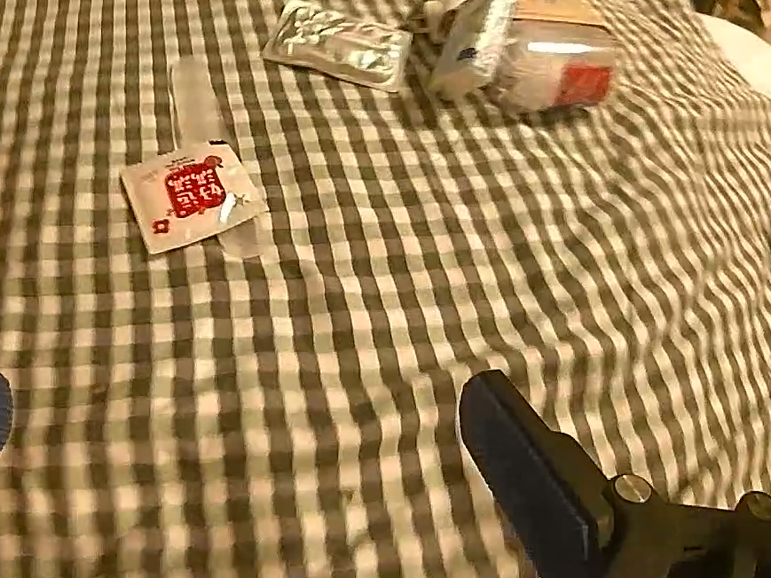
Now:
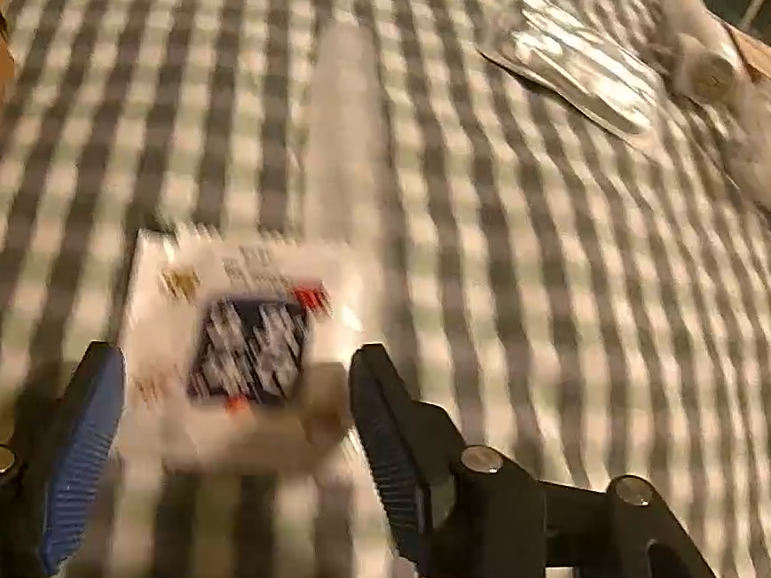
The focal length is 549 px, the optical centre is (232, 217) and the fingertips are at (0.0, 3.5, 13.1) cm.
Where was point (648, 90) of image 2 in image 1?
[394, 48]
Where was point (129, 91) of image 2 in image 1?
[52, 129]
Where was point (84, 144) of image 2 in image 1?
[33, 161]
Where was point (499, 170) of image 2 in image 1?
[269, 126]
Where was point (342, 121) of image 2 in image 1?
[171, 120]
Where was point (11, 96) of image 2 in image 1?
out of view
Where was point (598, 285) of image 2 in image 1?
[337, 174]
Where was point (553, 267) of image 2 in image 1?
[303, 171]
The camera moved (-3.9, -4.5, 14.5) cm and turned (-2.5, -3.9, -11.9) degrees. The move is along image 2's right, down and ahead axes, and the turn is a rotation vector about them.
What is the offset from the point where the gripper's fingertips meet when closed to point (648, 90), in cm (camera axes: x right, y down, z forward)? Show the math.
In image 1: (394, 48)
Lens distortion: too large to triangulate
Depth ≈ 20.8 cm
Right of the camera ≈ 20.5 cm
Down from the camera ≈ -6.2 cm
Offset = (right, down, depth) - fingertips = (20.5, -6.2, 20.8) - (0.0, 3.5, 13.1) = (20.5, -9.7, 7.7) cm
Between the fingers? no
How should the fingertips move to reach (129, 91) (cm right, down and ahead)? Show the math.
In image 1: (52, 129)
Lens distortion: too large to triangulate
Depth ≈ 18.8 cm
Right of the camera ≈ -3.7 cm
Down from the camera ≈ -4.4 cm
Offset = (right, down, depth) - fingertips = (-3.7, -4.4, 18.8) - (0.0, 3.5, 13.1) = (-3.7, -7.9, 5.7) cm
Between the fingers? no
